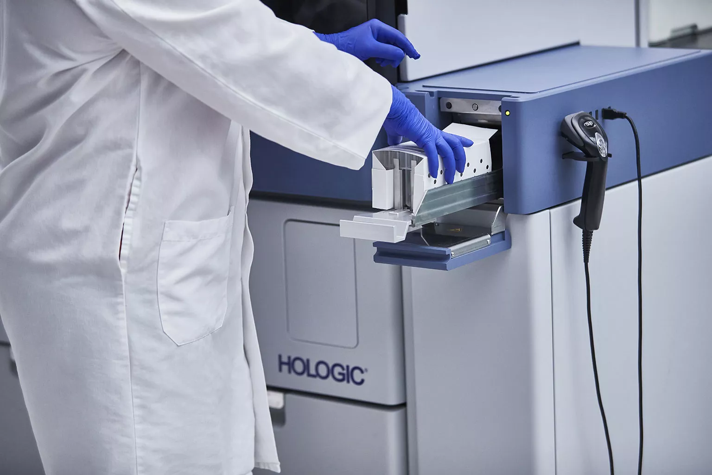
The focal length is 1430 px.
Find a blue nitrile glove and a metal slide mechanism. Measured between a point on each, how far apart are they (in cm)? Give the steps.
Blue nitrile glove: pixel (373, 42), depth: about 216.5 cm
Metal slide mechanism: pixel (434, 208), depth: about 207.7 cm
Offset across the image: about 26.6 cm
Depth offset = 216.5 - 207.7 = 8.8 cm
Distance = sqrt(offset across the image^2 + depth offset^2) = sqrt(26.6^2 + 8.8^2) = 28.0 cm
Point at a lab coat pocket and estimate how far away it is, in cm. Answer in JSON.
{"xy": [194, 276], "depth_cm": 204.0}
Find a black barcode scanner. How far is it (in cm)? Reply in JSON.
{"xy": [595, 164], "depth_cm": 217.4}
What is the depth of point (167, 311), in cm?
201.5
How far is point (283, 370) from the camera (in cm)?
253.6
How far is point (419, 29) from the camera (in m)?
2.265
